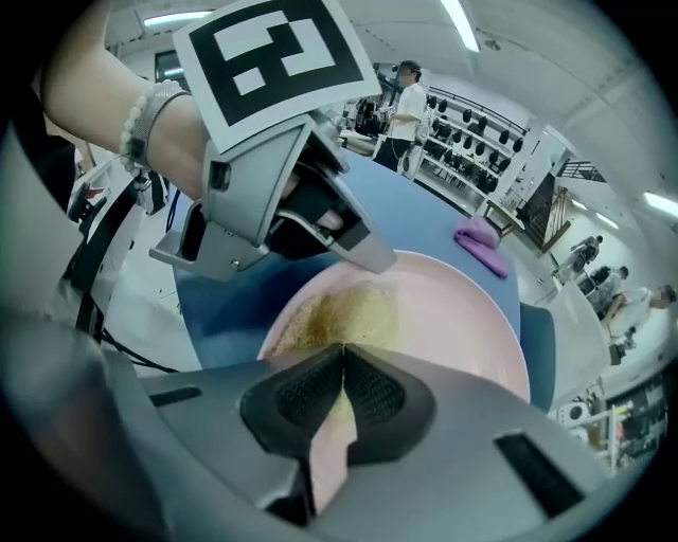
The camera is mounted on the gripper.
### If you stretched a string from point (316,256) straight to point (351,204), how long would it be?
about 0.088 m

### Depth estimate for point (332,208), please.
about 0.104 m

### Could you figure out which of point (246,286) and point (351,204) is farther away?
point (246,286)

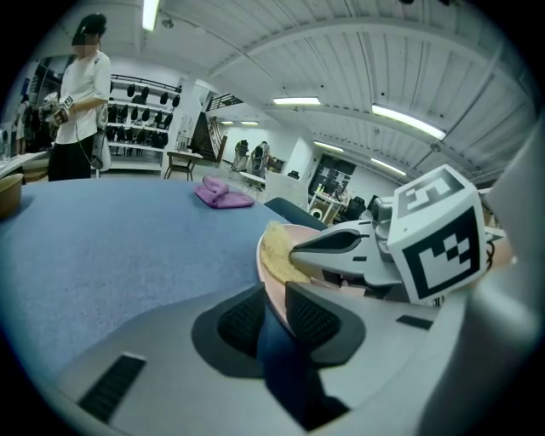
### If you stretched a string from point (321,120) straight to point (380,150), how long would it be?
about 1.988 m

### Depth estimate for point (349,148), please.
about 3.580 m

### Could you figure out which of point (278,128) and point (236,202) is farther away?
point (278,128)

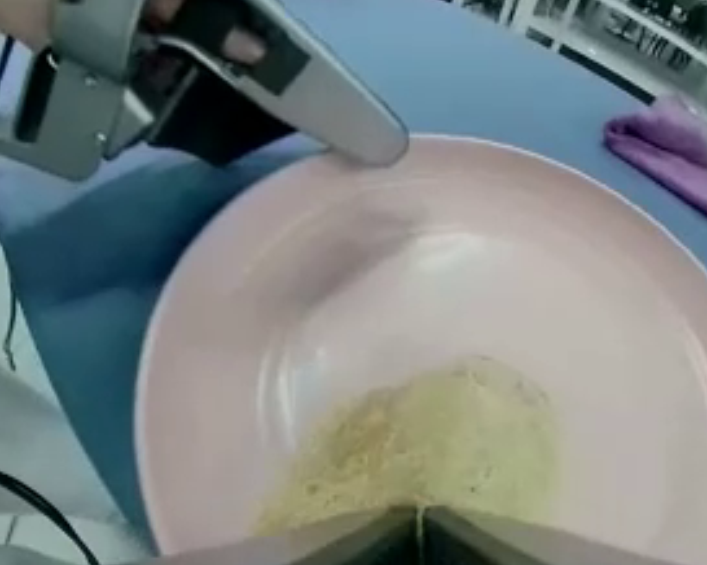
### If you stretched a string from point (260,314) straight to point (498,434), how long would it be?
about 0.098 m

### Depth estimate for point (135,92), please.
about 0.132 m

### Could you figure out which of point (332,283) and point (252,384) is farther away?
point (332,283)

